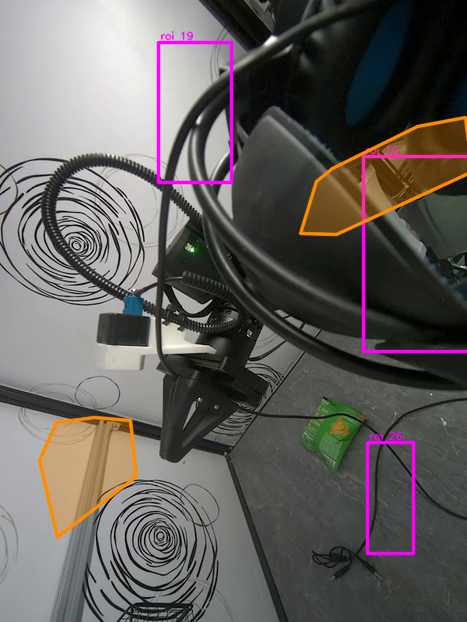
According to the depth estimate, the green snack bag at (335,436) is 57.4 cm from the camera.
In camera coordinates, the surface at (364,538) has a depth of 46.3 cm.
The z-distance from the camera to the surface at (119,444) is 74.9 cm.
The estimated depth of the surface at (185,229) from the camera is 26.0 cm.
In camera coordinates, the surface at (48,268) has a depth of 64.8 cm.
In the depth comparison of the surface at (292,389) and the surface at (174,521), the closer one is the surface at (174,521).
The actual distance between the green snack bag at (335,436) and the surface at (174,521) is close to 44.0 cm.
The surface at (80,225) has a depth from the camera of 63.9 cm.
